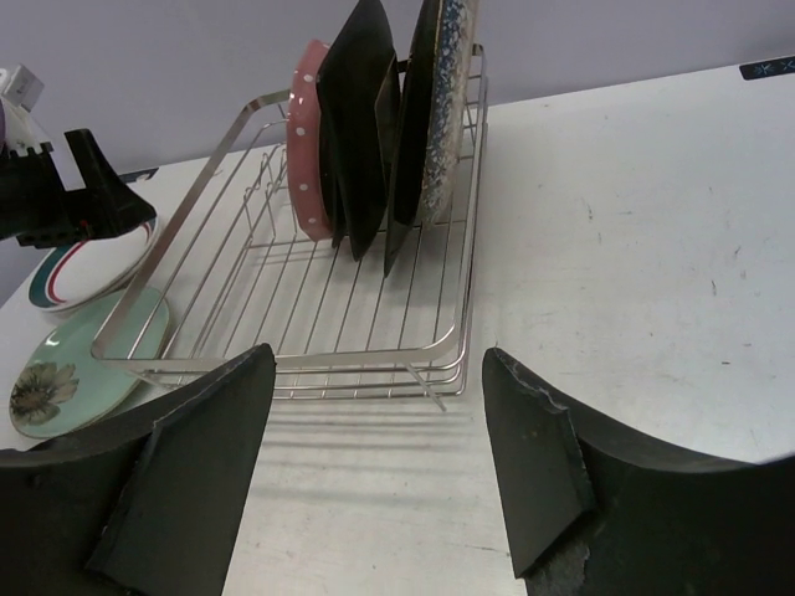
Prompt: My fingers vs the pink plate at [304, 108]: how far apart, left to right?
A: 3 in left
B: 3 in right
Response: A: 3 in left

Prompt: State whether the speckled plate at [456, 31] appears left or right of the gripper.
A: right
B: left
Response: A: right

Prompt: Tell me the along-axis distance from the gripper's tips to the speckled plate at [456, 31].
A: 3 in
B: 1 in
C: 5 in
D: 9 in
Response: D: 9 in

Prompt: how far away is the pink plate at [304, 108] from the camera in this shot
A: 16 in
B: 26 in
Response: A: 16 in

